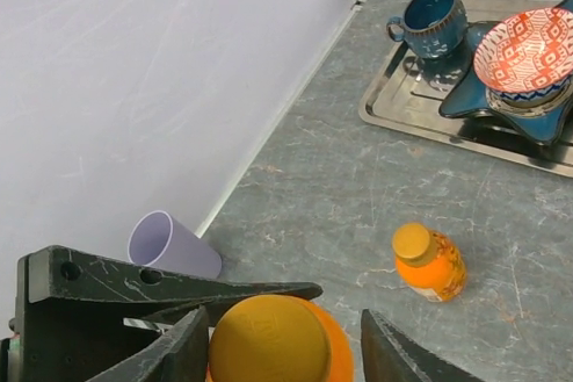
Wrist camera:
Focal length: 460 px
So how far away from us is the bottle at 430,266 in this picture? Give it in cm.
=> roughly 45.4 centimeters
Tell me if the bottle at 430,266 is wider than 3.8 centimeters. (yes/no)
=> yes
